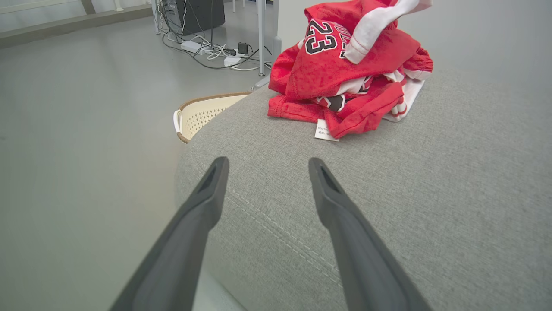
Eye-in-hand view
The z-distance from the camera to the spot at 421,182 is 17.8 centimetres.
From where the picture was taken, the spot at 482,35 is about 55.6 centimetres away.
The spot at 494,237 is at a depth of 14.4 centimetres.
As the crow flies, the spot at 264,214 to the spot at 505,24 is 79.6 centimetres.
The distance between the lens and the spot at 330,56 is 22.0 centimetres.
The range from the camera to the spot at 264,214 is 16.8 centimetres.
